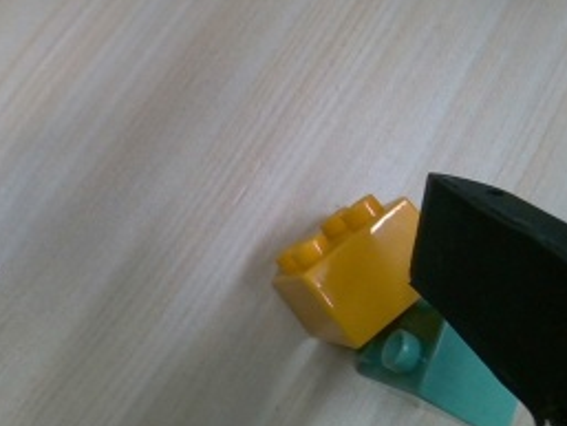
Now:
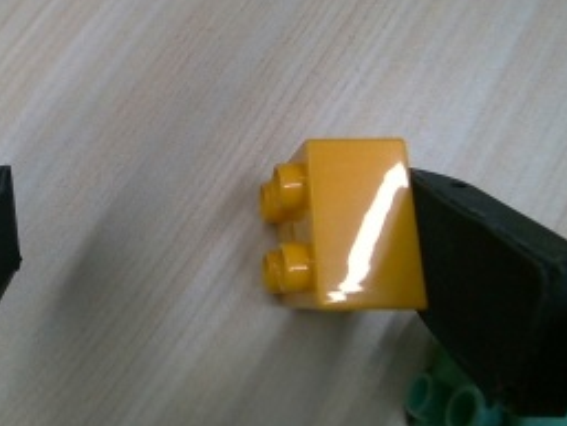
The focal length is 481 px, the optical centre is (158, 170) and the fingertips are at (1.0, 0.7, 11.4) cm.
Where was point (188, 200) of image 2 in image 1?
[192, 198]
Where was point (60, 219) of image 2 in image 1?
[83, 215]
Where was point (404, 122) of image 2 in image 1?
[375, 134]
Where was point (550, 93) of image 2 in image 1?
[496, 112]
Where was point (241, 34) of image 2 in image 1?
[238, 56]
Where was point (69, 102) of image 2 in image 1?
[90, 113]
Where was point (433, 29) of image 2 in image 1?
[401, 55]
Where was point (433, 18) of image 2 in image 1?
[401, 46]
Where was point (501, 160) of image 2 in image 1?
[455, 167]
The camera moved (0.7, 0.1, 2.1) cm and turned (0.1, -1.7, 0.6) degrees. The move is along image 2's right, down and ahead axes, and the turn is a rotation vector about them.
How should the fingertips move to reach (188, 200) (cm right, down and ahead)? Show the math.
In image 1: (192, 198)
Lens distortion: small
Without the rotation = (192, 198) rotated by (-0.1, 1.7, -0.6) degrees = (207, 198)
Disparity in x = 207 - 188 = 19 px
Pixels from centre = 207 - 158 = 49 px
Depth = (focal length * move right - pixels from centre * move ahead) / disparity = (481 * 0.7 - 49 * 2.1) / 19 = (336.7 - 102.9) / 19 = 233.8 / 19 = 12.3 cm
Right of the camera = (x - centre x) * depth / focal length = (188 - 158) * 12.3 / 481 = 0.8 cm
Down from the camera = (y - centre y) * depth / focal length = (200 - 170) * 12.3 / 481 = 0.8 cm
From the fingertips = (right, down, depth) - fingertips = (0.8, 0.8, 12.3) - (1.0, 0.7, 11.4) = (-0.2, 0.1, 0.9) cm
Would closing now pinch that exact spot? maybe
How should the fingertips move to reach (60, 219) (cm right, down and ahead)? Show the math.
In image 1: (83, 215)
Lens distortion: small
Without the rotation = (83, 215) rotated by (-0.1, 1.7, -0.6) degrees = (98, 216)
Disparity in x = 98 - 60 = 38 px
Pixels from centre = 98 - 158 = -60 px
Depth = (focal length * move right - pixels from centre * move ahead) / disparity = (481 * 0.7 - (-60) * 2.1) / 38 = (336.7 - (-126)) / 38 = 462.7 / 38 = 12.2 cm
Right of the camera = (x - centre x) * depth / focal length = (60 - 158) * 12.2 / 481 = -2.5 cm
Down from the camera = (y - centre y) * depth / focal length = (219 - 170) * 12.2 / 481 = 1.2 cm
From the fingertips = (right, down, depth) - fingertips = (-2.5, 1.2, 12.2) - (1.0, 0.7, 11.4) = (-3.5, 0.5, 0.8) cm
Would closing now pinch that exact spot? maybe
